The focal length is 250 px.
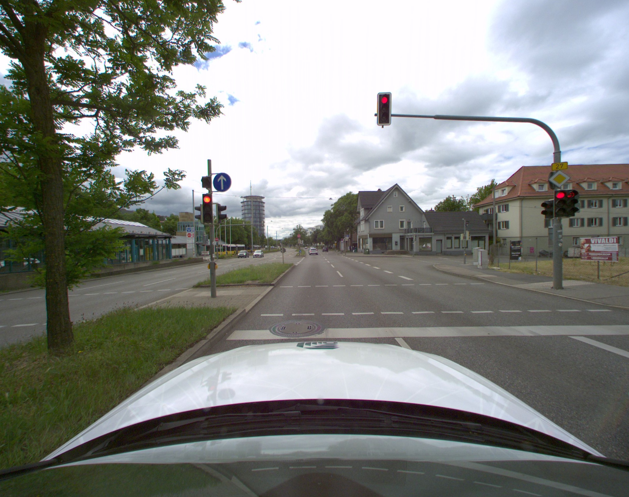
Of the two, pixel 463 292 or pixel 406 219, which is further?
pixel 406 219

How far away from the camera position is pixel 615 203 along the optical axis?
130 feet

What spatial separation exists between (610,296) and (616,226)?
51.4 m

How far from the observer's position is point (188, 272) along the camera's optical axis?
19107 millimetres

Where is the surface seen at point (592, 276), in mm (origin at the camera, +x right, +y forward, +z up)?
(10764, 9733, -1072)

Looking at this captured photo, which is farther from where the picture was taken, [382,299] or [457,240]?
[457,240]

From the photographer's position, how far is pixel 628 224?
39.6 metres

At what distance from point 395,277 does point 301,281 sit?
15.4 feet

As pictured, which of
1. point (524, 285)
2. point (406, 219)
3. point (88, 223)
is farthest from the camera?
point (406, 219)

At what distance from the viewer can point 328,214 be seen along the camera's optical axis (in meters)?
60.7

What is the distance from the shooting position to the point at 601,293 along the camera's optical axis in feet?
24.0

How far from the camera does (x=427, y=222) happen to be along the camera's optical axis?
4204cm

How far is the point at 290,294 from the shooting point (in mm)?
8146

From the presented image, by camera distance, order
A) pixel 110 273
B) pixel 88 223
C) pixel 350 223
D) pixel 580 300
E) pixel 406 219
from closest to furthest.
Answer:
pixel 88 223 < pixel 580 300 < pixel 110 273 < pixel 406 219 < pixel 350 223

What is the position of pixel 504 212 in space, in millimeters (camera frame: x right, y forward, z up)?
(32452, 42758, 6009)

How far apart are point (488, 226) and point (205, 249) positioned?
6639 cm

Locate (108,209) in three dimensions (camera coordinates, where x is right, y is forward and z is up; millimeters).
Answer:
(-2769, 3351, 513)

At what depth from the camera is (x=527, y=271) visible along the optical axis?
12.2m

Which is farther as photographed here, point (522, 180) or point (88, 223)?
point (522, 180)

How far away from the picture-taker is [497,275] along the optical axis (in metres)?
11.4

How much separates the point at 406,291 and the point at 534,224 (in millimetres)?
44205

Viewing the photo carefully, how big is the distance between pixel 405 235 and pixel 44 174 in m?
44.6

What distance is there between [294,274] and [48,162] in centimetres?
1190
